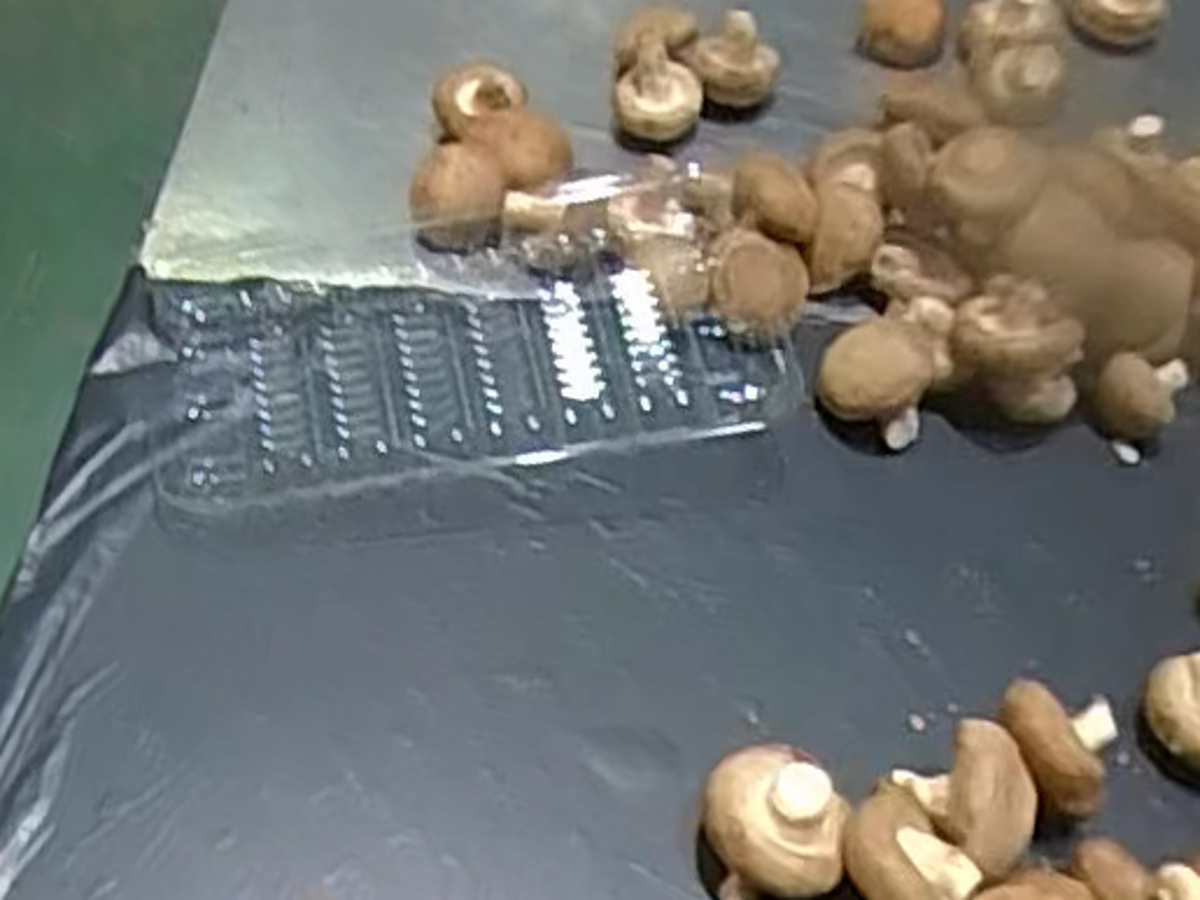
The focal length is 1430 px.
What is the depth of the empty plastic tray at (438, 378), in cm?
56.6
